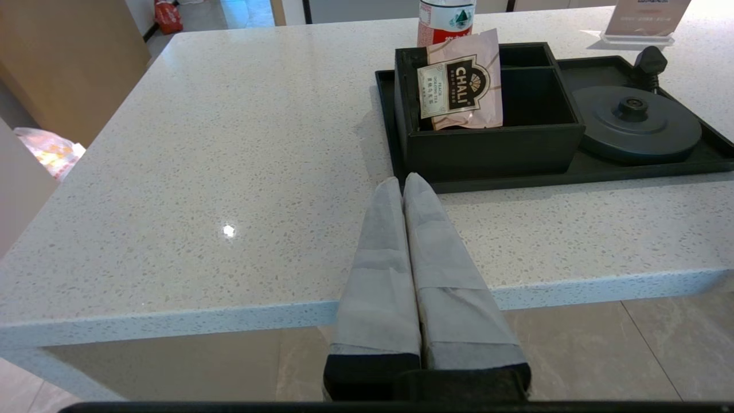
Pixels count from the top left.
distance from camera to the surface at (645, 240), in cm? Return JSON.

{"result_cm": 33.1}

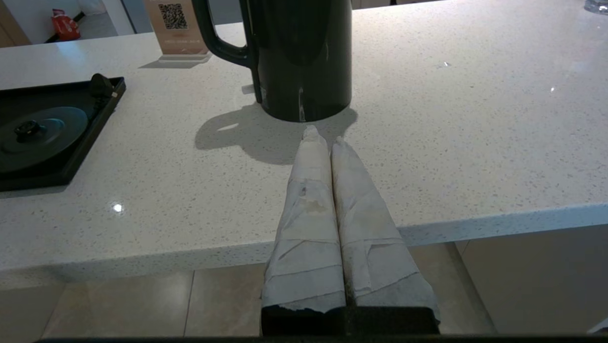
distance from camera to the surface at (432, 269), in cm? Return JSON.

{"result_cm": 112.5}

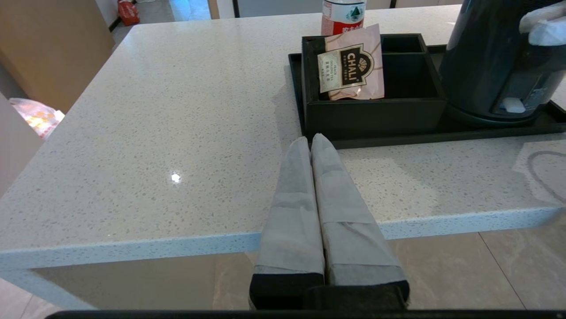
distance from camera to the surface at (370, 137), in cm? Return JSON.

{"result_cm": 37.4}

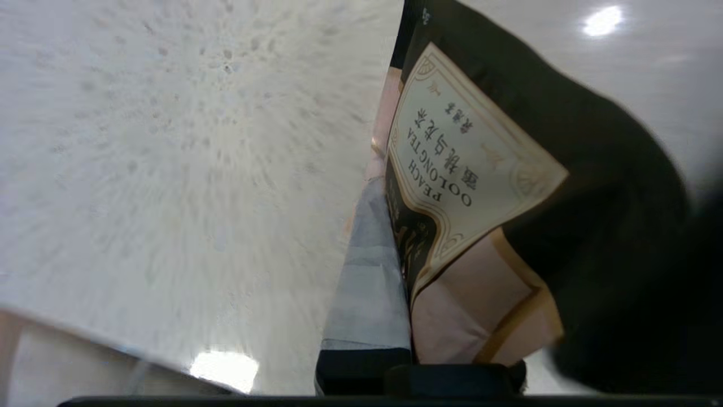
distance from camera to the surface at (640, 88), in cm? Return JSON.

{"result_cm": 14.6}

